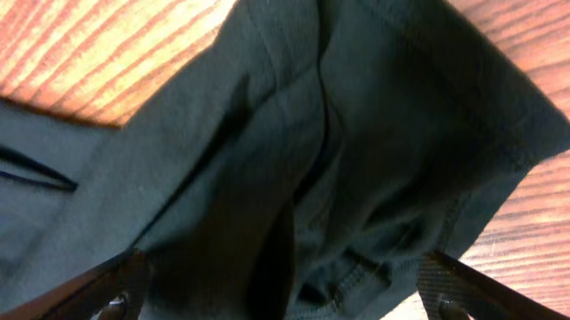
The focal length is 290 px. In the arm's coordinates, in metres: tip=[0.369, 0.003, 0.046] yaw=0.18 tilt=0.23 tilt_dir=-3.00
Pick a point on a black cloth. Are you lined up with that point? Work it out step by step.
Black cloth: at (327, 154)
Where the gripper would land: (303, 198)
Offset right in the picture ~ 0.009 m
Offset up in the picture ~ 0.021 m
Picture right, in the arm's axes = (cos(yaw), sin(yaw)) = (cos(0.18), sin(0.18)) = (0.984, 0.179)
Picture up, in the arm's axes = (-sin(yaw), cos(yaw)) = (-0.179, 0.984)
Move = offset right * picture right + offset up * picture up = 0.009 * (0.984, 0.179) + 0.021 * (-0.179, 0.984) = (0.005, 0.022) m
New position = tip + move = (0.369, 0.003) + (0.005, 0.022) = (0.374, 0.025) m
Distance to move = sqrt(0.005**2 + 0.022**2) = 0.023 m
Lined up (within 0.02 m)? 0.023 >= 0.02, so no
